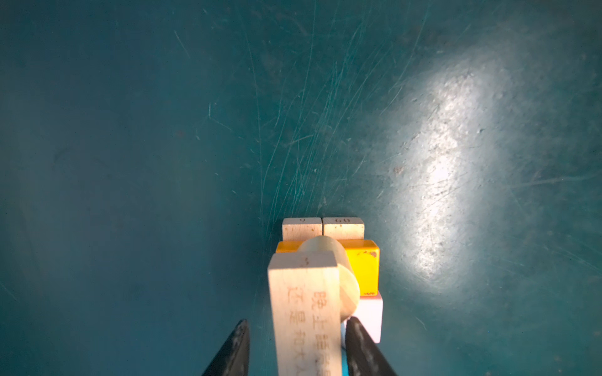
1. How far apart are the jaw tips and the printed tan bar near (304, 292)? A rough figure will do.
3 centimetres
2. How should I move — left/right, up/down — so the gripper aims at the orange bar near (362, 263)? A rough figure will do.
Right 4 centimetres, then up 1 centimetre
3. The pale pink bar near (369, 317), relative to the gripper: left side or right side?
Right
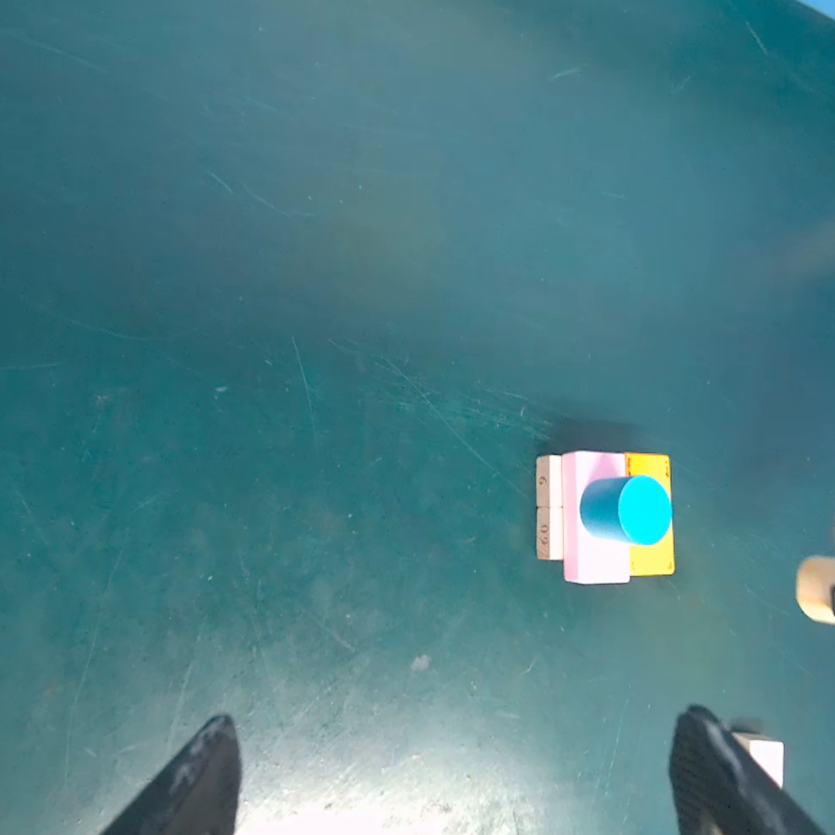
4. How far apart are the jaw tips and the tower? A rough figure will do.
18 centimetres
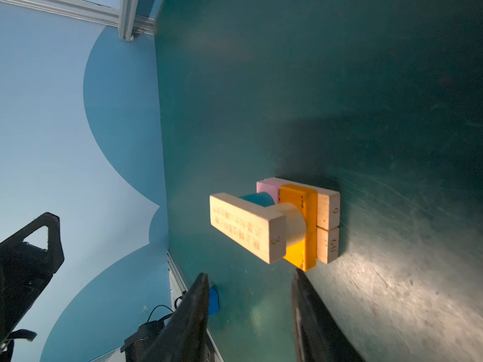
5. How far apart are the jaw tips and the orange bar near (310, 232)? A rough figure will do.
8 centimetres
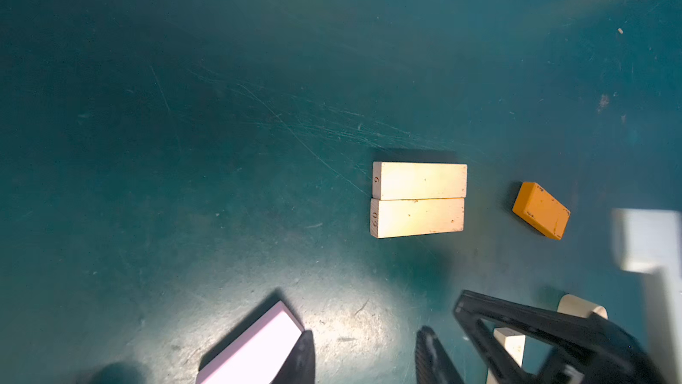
6. How far apart are the jaw tips and the orange bar near (541, 210)? A rough figure will do.
23 centimetres
